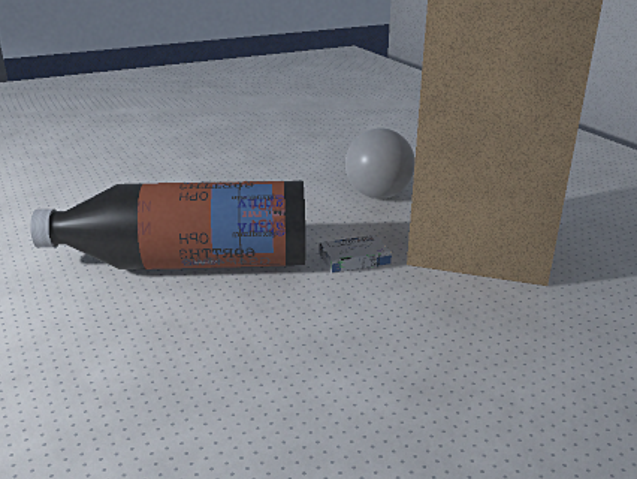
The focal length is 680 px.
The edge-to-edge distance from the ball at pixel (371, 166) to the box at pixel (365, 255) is 7.5 centimetres.
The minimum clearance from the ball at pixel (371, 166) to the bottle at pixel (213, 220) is 8.8 centimetres.
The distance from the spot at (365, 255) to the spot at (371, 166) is 11.6 centimetres.
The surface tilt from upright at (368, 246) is 90°.
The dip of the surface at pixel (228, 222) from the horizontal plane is 61°.
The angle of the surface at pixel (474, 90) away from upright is 0°.
